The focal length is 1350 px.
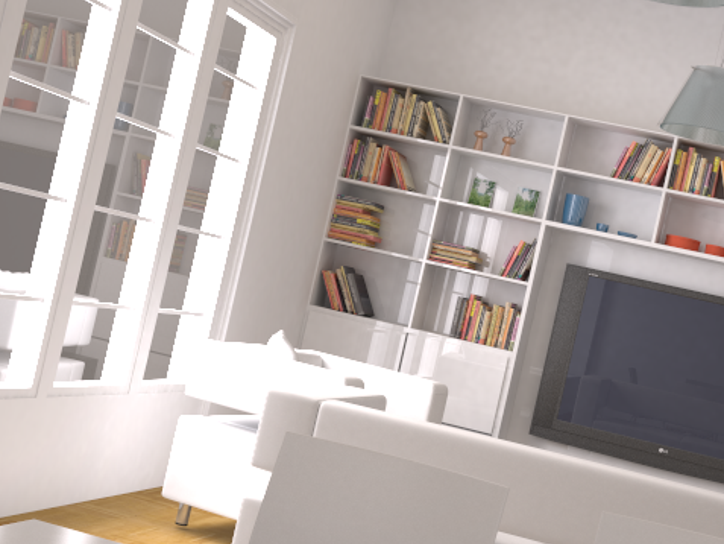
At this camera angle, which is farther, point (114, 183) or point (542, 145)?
point (542, 145)

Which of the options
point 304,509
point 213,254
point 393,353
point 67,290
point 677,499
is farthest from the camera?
point 393,353

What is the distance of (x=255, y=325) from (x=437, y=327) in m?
1.31

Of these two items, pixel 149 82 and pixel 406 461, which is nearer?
pixel 406 461

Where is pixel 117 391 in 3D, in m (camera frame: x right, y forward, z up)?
(-1.11, 6.31, -0.55)

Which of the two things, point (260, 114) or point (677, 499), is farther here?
point (260, 114)

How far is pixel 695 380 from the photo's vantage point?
7.87 metres

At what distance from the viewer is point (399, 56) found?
8.74 metres

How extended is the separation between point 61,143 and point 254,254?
82.0 inches

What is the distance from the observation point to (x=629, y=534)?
8.35 ft

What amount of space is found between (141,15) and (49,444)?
6.08 feet

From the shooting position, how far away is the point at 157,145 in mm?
6250

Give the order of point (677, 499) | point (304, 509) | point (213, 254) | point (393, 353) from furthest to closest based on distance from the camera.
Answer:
1. point (393, 353)
2. point (213, 254)
3. point (677, 499)
4. point (304, 509)

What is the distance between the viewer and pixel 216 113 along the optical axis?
22.1ft

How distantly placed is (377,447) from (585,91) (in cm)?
465

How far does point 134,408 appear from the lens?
21.3 ft

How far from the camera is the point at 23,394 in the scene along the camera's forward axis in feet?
18.2

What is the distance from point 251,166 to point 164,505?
1.82 meters

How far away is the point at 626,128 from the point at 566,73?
0.68m

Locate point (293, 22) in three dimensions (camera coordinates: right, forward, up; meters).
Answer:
(-0.35, 7.18, 1.32)

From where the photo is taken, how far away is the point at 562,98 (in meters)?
8.41

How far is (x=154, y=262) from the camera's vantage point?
20.9ft

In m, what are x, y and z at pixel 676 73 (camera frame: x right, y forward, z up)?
(1.94, 8.20, 1.23)
